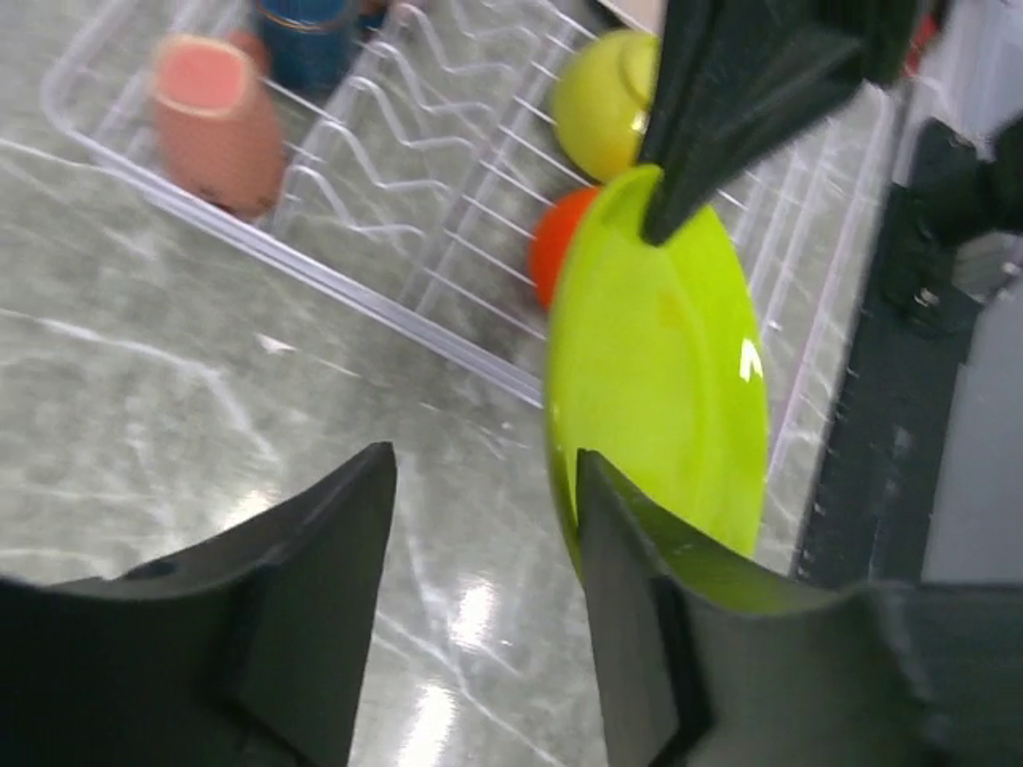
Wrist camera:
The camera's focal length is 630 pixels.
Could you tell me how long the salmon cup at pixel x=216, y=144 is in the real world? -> 3.5 inches.
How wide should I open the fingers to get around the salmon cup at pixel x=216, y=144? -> 2.3 inches.
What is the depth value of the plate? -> 8.7 inches.
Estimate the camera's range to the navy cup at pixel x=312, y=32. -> 13.6 inches.
